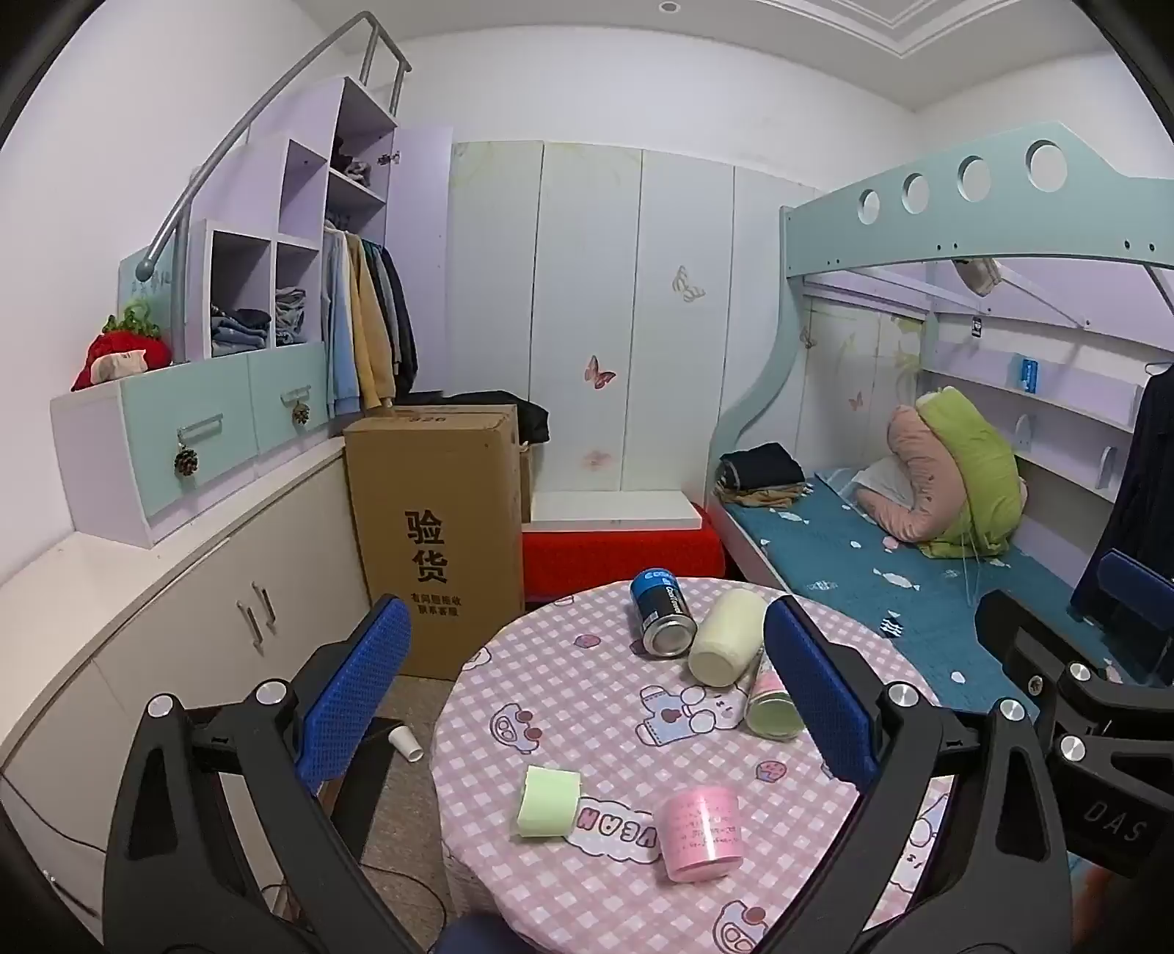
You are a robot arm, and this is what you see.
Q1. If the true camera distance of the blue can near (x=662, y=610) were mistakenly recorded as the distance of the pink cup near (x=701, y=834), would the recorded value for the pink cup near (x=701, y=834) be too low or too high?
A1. too high

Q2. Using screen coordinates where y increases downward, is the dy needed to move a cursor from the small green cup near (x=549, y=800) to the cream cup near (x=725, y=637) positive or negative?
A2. negative

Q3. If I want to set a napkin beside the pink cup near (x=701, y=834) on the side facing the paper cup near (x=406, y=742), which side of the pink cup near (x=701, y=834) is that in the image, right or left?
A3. left

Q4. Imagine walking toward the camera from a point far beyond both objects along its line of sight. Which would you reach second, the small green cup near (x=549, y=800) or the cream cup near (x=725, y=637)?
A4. the small green cup

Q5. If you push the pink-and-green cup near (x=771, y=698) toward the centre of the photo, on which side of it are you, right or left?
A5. right

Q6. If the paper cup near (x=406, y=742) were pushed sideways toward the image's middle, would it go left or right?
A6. right

